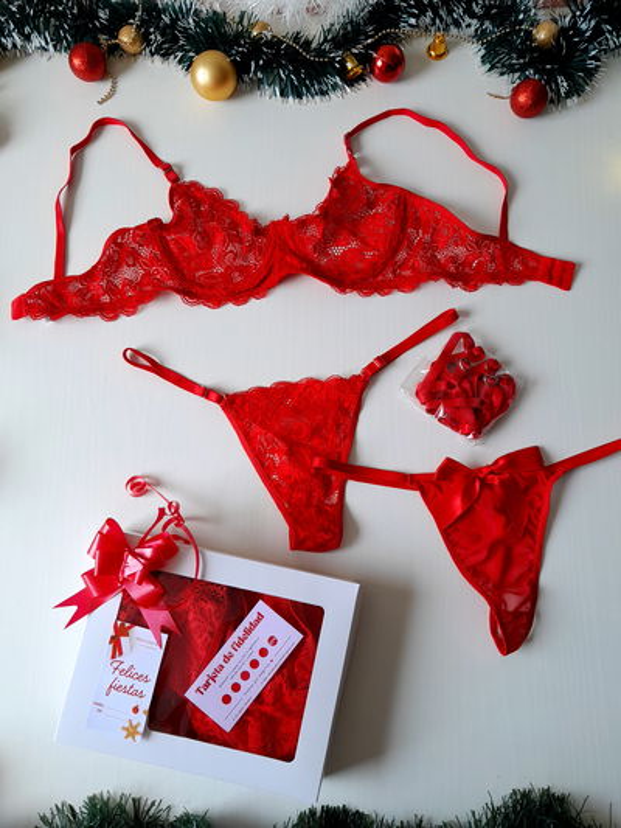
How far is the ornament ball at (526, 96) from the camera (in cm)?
69.5
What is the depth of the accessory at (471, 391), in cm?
64.1
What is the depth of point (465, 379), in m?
0.63
